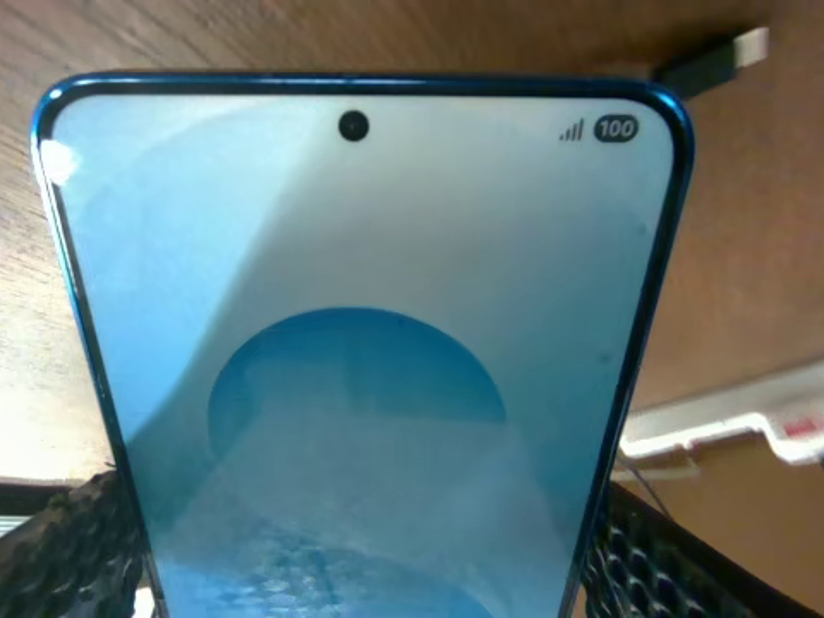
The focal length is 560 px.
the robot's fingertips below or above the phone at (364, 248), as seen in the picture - Below.
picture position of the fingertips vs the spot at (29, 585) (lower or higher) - Higher.
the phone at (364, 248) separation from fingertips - 5 centimetres.
